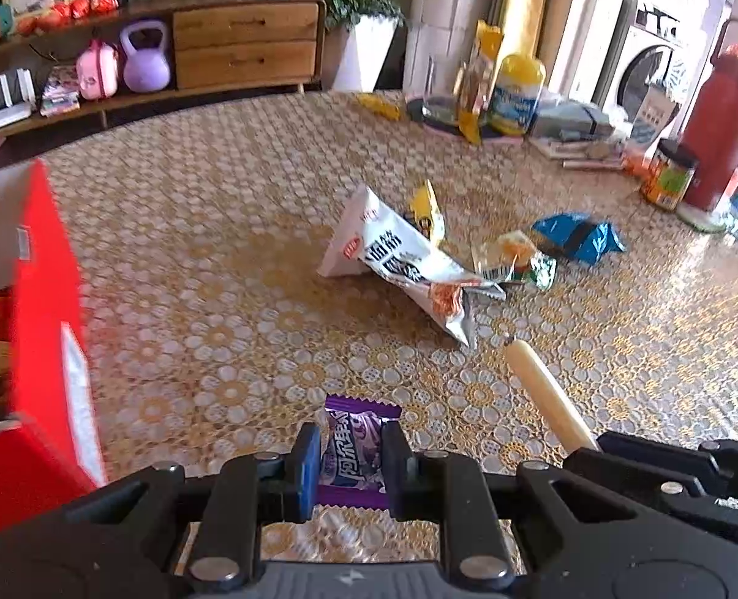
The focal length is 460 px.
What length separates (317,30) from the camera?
1421 millimetres

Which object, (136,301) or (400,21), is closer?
(136,301)

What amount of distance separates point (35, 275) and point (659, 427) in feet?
1.329

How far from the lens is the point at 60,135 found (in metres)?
1.426

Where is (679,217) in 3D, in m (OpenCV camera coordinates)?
(0.428, -0.118, 0.520)

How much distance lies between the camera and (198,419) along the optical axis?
24.5 centimetres

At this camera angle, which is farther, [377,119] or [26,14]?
[26,14]

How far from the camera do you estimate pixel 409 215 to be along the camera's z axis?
35.6cm

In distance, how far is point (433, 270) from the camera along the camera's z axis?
0.318 metres

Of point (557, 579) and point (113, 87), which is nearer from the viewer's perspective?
point (557, 579)

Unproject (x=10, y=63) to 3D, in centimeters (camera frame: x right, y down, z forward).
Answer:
(-131.1, -91.3, 114.1)

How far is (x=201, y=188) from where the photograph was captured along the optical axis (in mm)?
407

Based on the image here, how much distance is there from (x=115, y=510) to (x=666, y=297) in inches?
18.44

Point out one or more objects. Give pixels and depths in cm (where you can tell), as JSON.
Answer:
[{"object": "white packet", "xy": [397, 260], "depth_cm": 31.9}, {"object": "yellow-lidded tub", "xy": [516, 95], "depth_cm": 53.1}, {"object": "red flask", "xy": [721, 125]}, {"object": "table", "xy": [232, 235], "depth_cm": 36.3}]

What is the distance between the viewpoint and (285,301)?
318 mm

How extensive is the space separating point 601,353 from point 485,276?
11.0cm

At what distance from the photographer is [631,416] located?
28.2 cm

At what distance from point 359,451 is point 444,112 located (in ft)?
1.707
